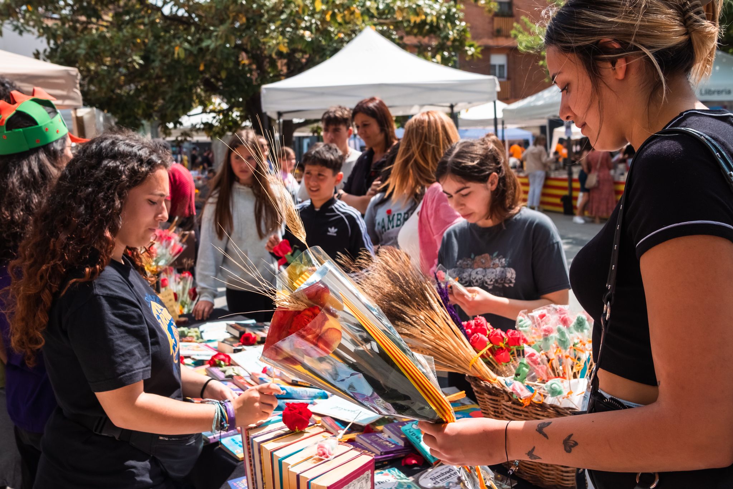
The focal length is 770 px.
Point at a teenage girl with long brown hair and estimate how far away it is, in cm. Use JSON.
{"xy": [237, 231], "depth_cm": 369.6}
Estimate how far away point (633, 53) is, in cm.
135.9
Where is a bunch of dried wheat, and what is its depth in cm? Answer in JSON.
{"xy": [415, 309], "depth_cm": 184.7}
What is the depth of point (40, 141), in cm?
240.7
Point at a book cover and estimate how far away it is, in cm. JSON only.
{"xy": [344, 411], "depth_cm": 214.1}
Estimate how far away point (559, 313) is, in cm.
198.3
